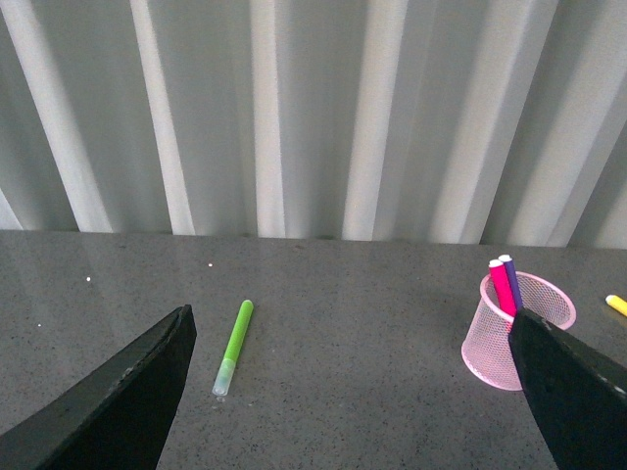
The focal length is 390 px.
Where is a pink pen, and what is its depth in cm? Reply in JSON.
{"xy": [497, 268], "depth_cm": 38.7}
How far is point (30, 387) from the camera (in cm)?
39.6
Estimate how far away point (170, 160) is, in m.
0.58
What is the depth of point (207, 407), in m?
0.38
